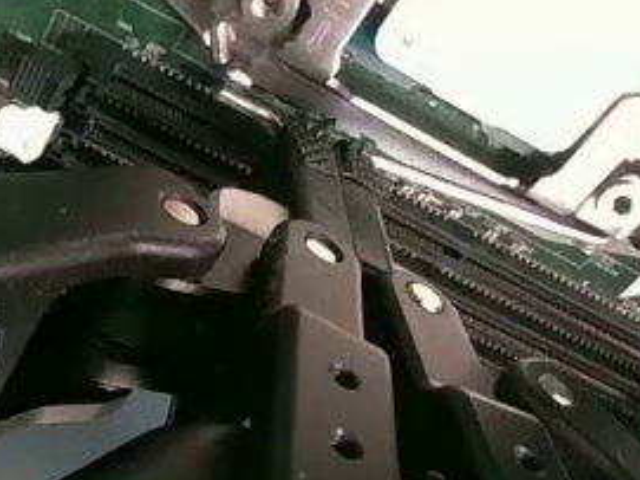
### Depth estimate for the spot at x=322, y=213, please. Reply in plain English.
The spot at x=322, y=213 sits 13.0 cm from the camera.

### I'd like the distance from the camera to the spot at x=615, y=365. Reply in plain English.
In this image, the depth of the spot at x=615, y=365 is roughly 19.0 cm.

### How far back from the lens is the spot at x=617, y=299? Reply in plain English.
In camera coordinates, the spot at x=617, y=299 has a depth of 18.3 cm.

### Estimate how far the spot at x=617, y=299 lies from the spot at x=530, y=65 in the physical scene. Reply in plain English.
The real-world distance between the spot at x=530, y=65 and the spot at x=617, y=299 is approximately 5.8 cm.

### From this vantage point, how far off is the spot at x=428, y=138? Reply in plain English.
The photo places the spot at x=428, y=138 at a depth of 15.6 cm.

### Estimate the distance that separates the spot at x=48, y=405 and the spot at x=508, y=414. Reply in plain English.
The straight-line distance between the spot at x=48, y=405 and the spot at x=508, y=414 is 5.0 cm.

